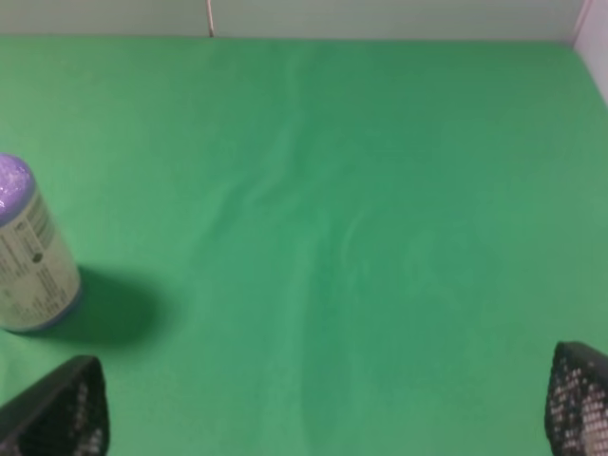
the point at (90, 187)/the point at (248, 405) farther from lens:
The point at (90, 187).
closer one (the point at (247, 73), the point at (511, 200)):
The point at (511, 200).
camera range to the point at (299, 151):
0.527 m.
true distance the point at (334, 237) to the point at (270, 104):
0.180 m.
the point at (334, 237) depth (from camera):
0.461 m.
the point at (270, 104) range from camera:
0.570 m.
